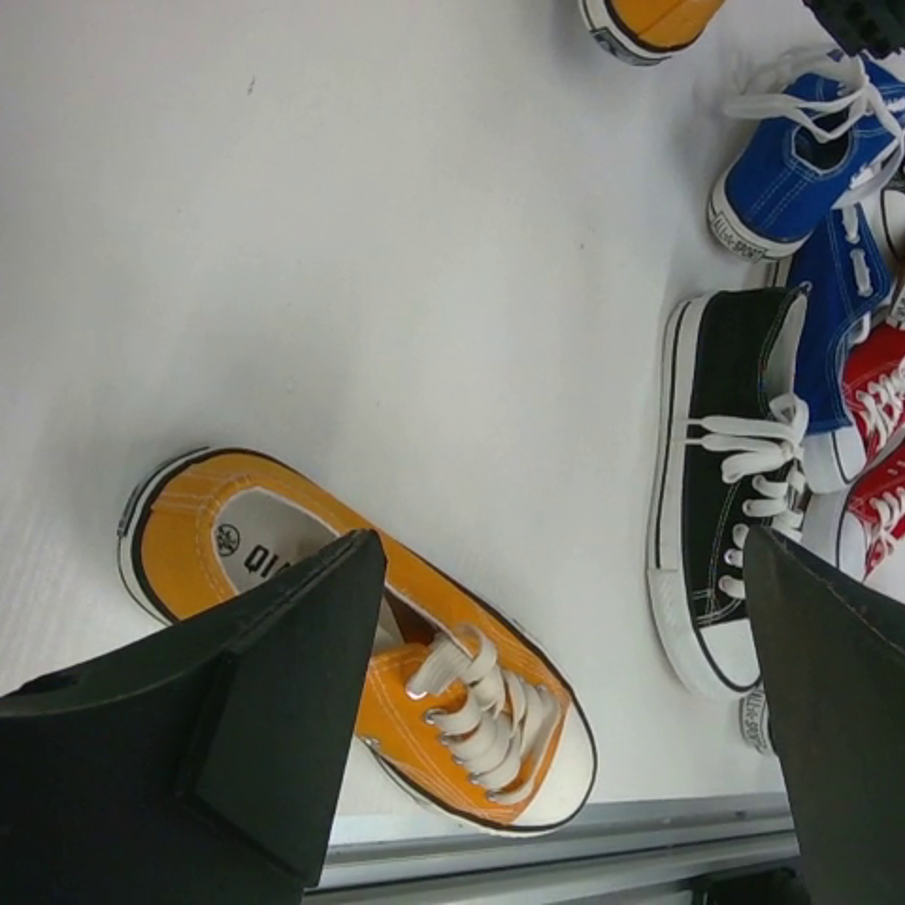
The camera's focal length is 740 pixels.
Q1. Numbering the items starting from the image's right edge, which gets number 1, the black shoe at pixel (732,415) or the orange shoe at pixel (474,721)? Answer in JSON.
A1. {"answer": "the black shoe"}

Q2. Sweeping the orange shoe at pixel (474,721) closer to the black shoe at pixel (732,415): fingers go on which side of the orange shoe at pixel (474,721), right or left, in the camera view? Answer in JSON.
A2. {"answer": "left"}

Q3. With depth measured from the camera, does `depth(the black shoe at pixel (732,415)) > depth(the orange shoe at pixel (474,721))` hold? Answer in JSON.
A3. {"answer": "yes"}

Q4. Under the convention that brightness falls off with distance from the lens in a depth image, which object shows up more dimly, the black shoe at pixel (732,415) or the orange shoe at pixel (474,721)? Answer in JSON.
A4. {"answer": "the black shoe"}

